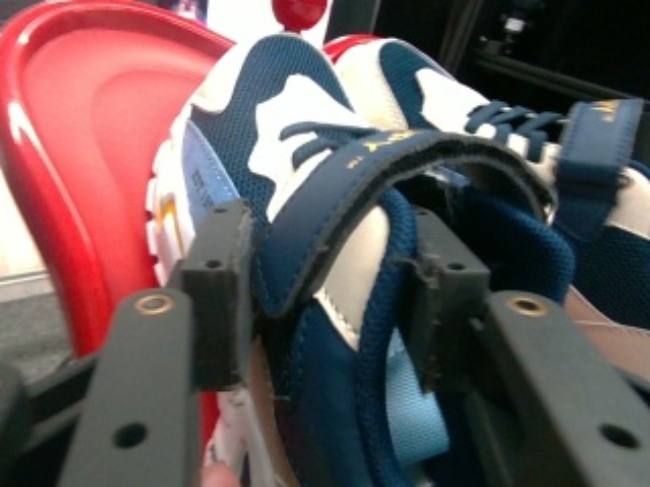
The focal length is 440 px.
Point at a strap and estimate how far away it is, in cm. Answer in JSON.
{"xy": [598, 143], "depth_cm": 16.3}
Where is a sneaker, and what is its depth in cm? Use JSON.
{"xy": [622, 240], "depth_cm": 16.7}
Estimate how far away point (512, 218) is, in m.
0.11
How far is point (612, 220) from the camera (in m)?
0.17
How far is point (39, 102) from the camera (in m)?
0.16
